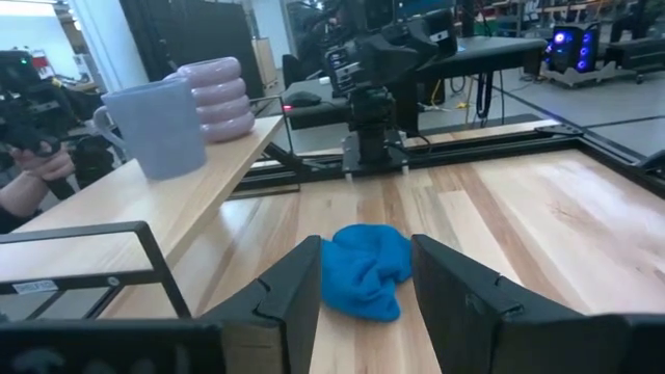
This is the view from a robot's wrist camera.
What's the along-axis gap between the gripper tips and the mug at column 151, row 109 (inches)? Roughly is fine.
About 10 inches.
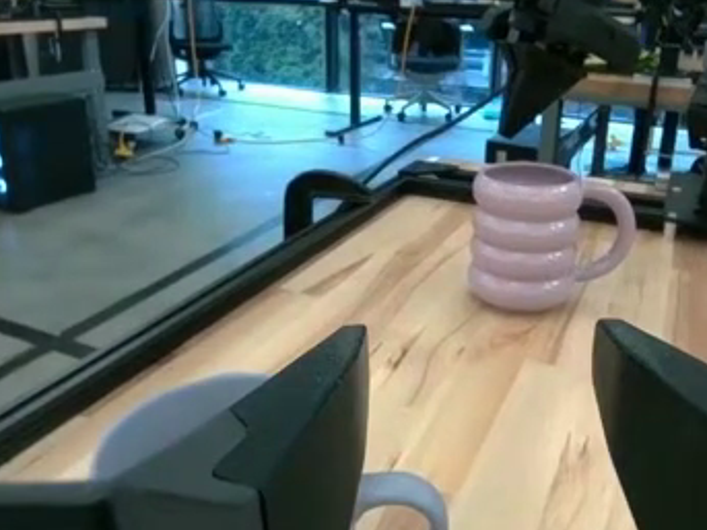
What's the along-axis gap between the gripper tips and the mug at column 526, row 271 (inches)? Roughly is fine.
About 15 inches.
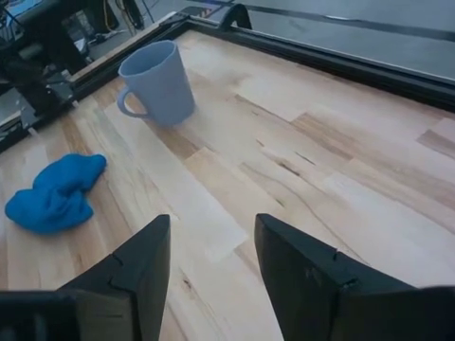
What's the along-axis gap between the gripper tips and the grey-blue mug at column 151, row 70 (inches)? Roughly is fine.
About 13 inches.
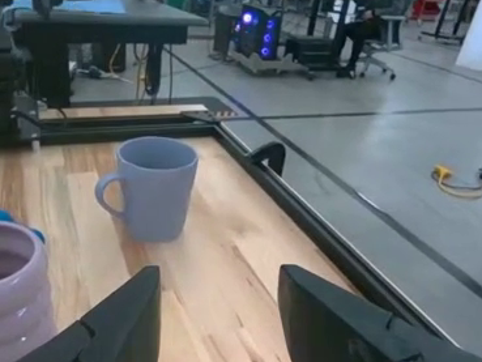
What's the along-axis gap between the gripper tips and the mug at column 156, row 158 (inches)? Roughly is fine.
About 16 inches.
